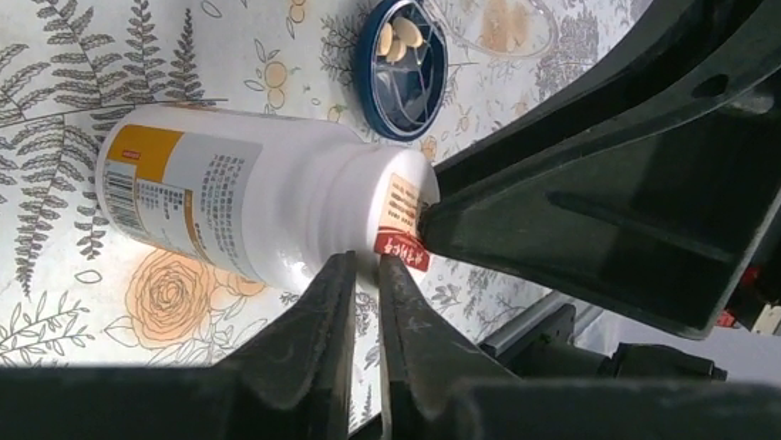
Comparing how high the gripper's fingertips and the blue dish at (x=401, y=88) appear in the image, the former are lower.
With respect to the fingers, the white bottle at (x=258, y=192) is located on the left.
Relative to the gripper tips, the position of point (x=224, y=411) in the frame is lower.
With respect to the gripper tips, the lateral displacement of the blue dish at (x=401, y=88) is 0.017m to the right.
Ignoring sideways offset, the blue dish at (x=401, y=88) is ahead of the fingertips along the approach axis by 0.163m.
